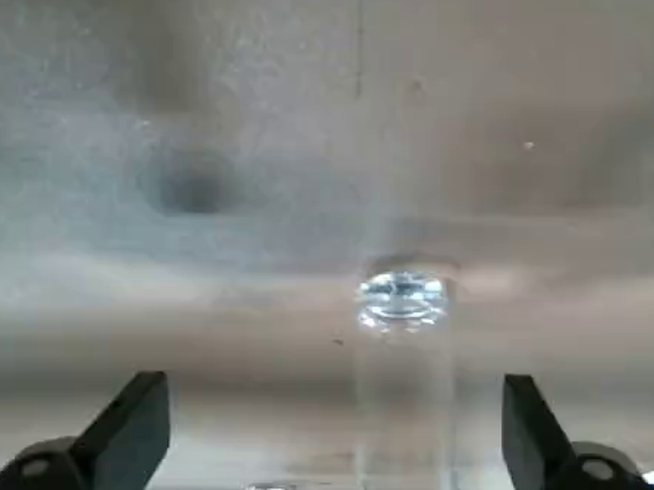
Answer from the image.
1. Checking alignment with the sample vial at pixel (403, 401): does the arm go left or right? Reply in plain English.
To reach the sample vial at pixel (403, 401), the hand has to go right.
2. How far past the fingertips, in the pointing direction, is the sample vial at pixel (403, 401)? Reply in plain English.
Depth-wise, along the approach, the sample vial at pixel (403, 401) lies in front of the fingers by 0.9 inches.
